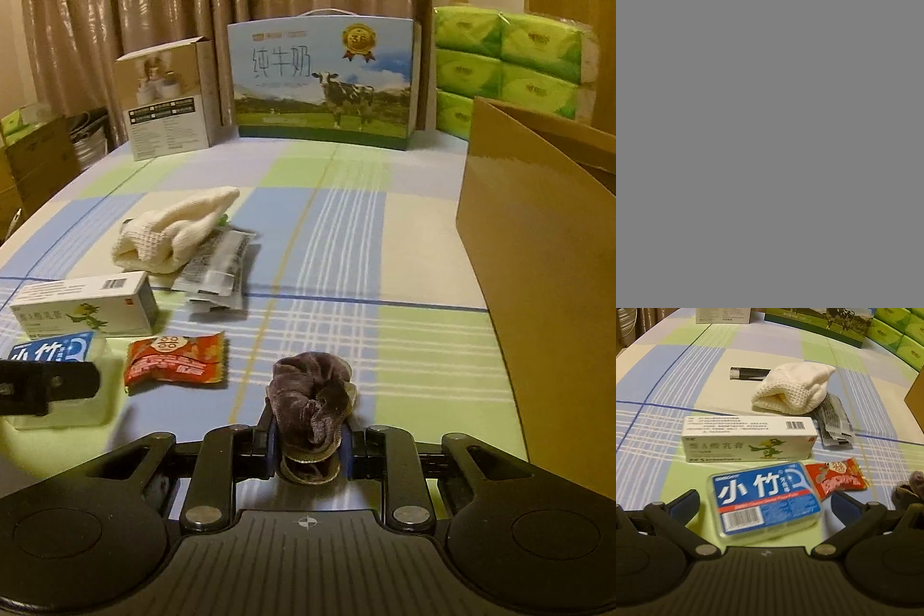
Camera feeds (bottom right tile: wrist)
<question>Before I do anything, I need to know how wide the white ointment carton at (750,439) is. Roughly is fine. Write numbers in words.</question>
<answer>forty-five millimetres</answer>
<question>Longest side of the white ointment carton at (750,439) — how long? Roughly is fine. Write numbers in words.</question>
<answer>one hundred twenty-seven millimetres</answer>
